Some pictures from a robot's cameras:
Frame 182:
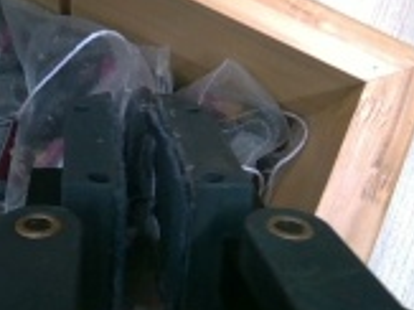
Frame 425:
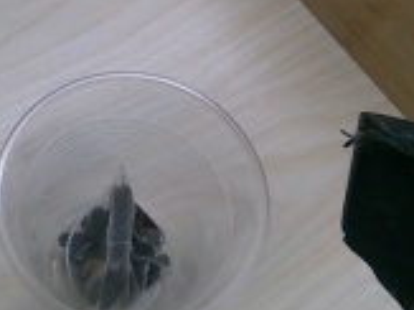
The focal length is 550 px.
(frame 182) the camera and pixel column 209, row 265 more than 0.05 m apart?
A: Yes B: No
A
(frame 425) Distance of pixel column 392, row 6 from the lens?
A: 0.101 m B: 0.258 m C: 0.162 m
B
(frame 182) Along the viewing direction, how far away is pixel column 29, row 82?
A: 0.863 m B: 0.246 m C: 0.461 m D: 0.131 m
D
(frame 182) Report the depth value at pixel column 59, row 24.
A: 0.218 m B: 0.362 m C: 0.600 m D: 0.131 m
D
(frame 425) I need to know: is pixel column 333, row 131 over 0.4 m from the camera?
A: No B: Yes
A
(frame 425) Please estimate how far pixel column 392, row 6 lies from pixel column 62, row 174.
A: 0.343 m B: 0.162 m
B
